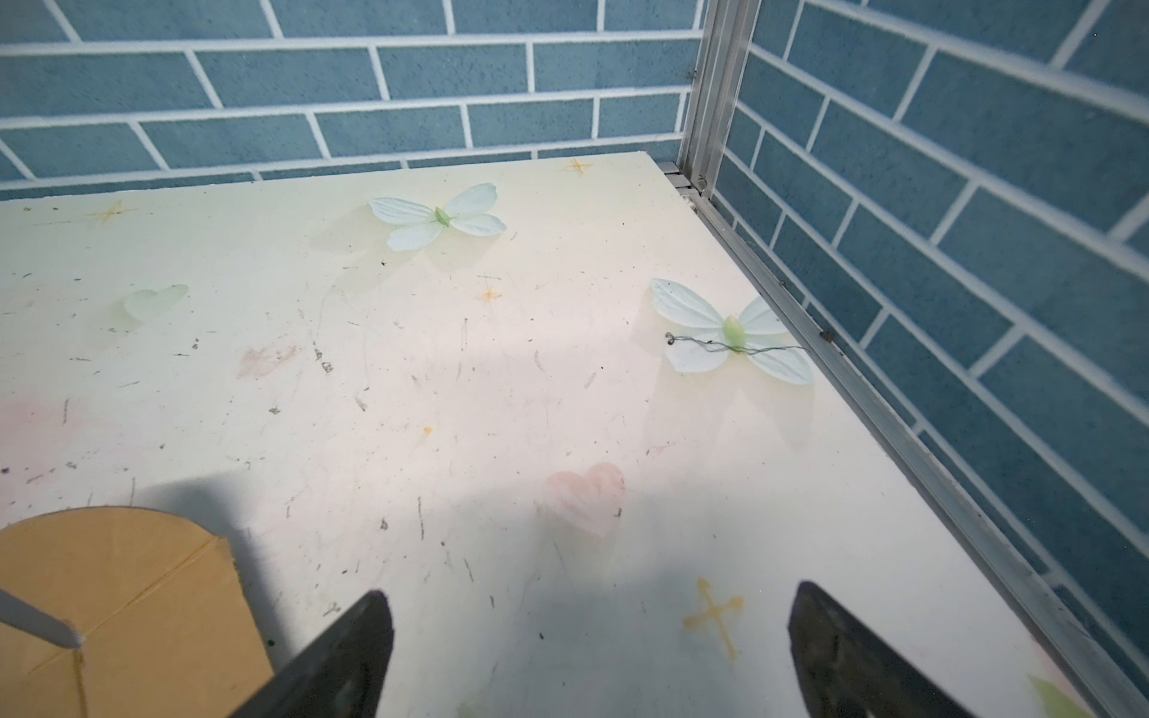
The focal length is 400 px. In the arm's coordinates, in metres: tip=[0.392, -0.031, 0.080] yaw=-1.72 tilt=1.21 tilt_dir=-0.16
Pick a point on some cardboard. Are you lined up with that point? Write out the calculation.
Cardboard: pixel (125, 572)
Where the gripper would land if it went straight down: (576, 666)
Gap right in the picture ~ -0.166 m
Gap up in the picture ~ 0.026 m
Picture right, in the arm's axes = (cos(yaw), sin(yaw)) = (cos(-1.72), sin(-1.72)) = (-0.149, -0.989)
Picture up, in the arm's axes = (-sin(yaw), cos(yaw)) = (0.989, -0.149)
Move = gap right * picture right + gap up * picture up = -0.166 * (-0.149, -0.989) + 0.026 * (0.989, -0.149) = (0.050, 0.160) m
Goal = tip + move = (0.392, -0.031) + (0.050, 0.160) = (0.442, 0.129) m
Distance to move = sqrt(0.050**2 + 0.160**2) = 0.168 m
Lined up (within 0.02 m)? 0.168 >= 0.02, so no
